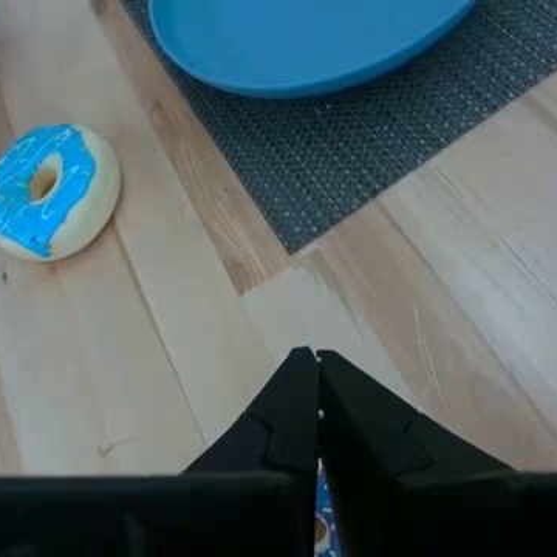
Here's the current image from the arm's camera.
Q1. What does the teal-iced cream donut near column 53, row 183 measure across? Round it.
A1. The real width of the teal-iced cream donut near column 53, row 183 is roughly 0.08 metres.

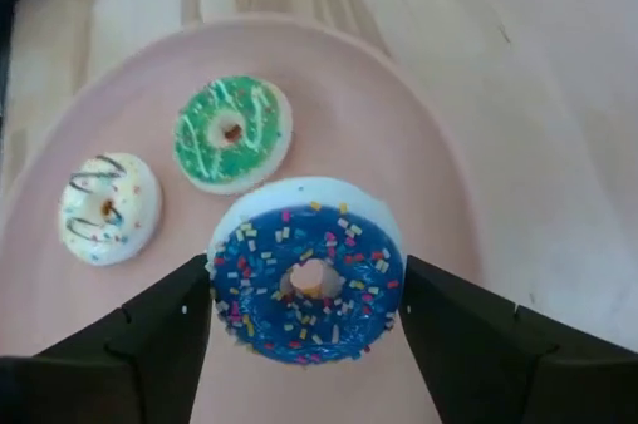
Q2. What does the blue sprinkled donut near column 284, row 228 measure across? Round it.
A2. The real width of the blue sprinkled donut near column 284, row 228 is roughly 0.04 metres.

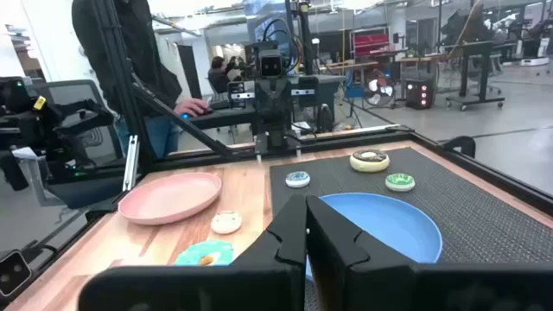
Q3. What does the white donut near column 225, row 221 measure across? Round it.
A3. The real width of the white donut near column 225, row 221 is roughly 0.05 metres.

